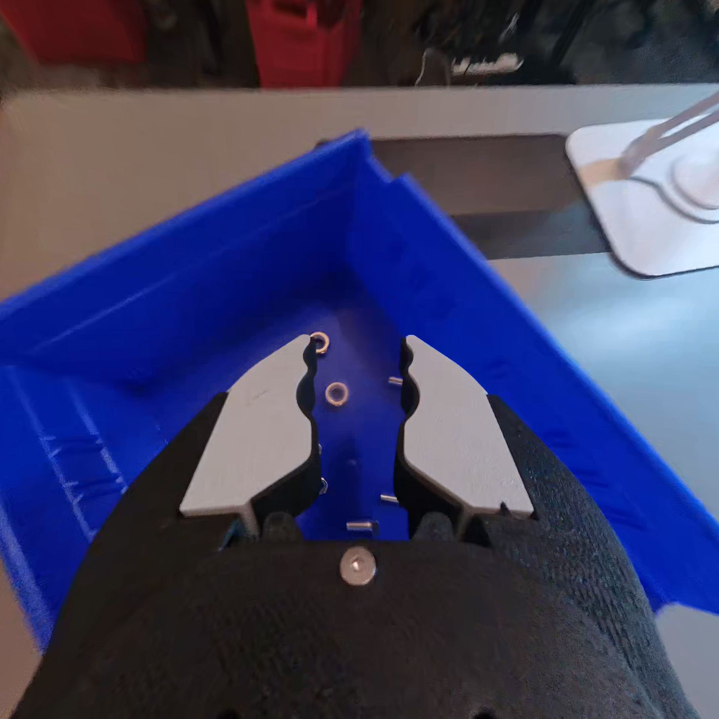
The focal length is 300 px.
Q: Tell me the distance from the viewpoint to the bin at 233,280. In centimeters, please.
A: 18.6cm
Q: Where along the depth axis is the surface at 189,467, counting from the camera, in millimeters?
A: 70mm
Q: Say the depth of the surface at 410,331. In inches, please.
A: 8.9in
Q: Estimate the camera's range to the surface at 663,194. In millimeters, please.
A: 287mm
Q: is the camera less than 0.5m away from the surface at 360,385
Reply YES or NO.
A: YES
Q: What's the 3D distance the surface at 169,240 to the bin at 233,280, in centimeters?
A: 4.7cm
